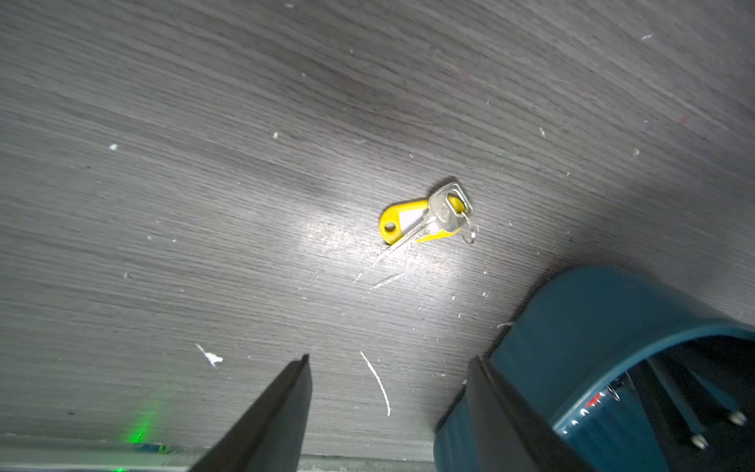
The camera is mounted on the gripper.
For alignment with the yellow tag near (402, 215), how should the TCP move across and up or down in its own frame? right: 1.1 centimetres, up: 2.9 centimetres
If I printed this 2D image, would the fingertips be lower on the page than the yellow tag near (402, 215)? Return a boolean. true
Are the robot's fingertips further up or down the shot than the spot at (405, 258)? down
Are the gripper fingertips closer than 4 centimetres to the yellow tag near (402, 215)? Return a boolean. false
